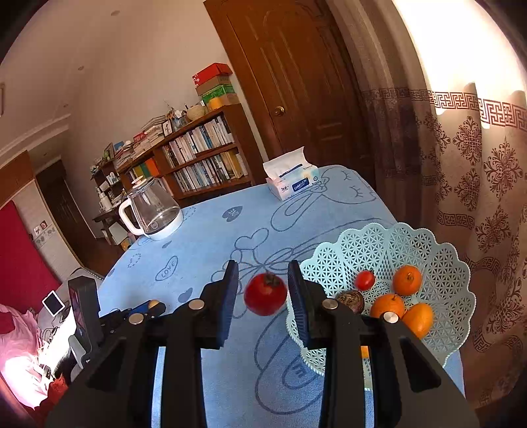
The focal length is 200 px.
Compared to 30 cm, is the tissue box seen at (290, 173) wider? No.
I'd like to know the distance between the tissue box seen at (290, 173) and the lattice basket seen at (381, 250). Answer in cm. About 33.2 cm.
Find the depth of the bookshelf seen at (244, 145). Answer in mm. About 1324 mm.
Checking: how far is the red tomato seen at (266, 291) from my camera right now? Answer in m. About 0.118 m.
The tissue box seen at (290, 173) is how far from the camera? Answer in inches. About 20.4 in.
